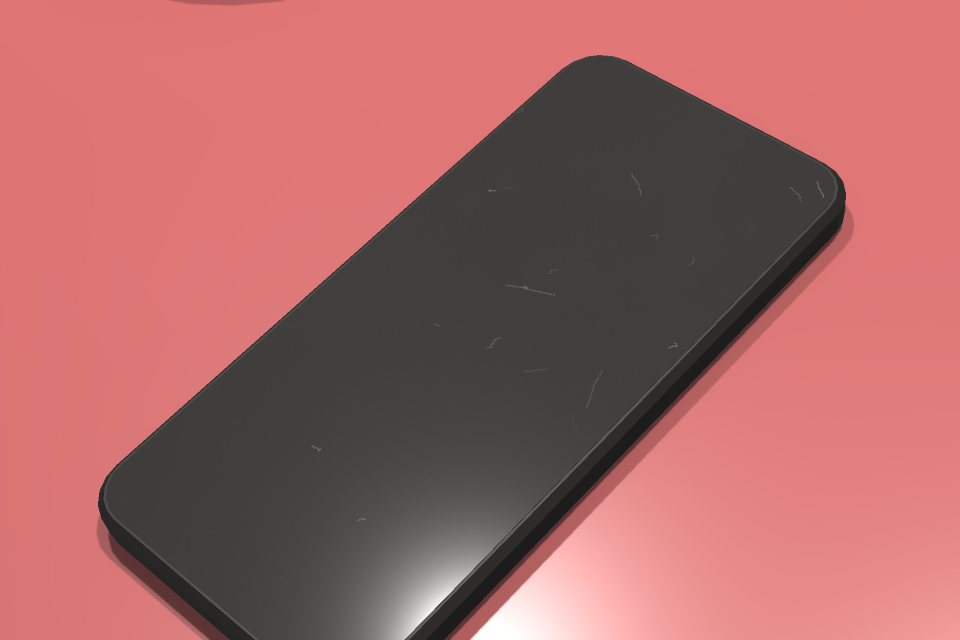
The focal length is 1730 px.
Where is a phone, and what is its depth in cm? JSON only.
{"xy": [472, 365], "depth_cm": 31.7}
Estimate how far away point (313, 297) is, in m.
0.333
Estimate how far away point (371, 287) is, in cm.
33.2
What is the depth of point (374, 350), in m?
0.323
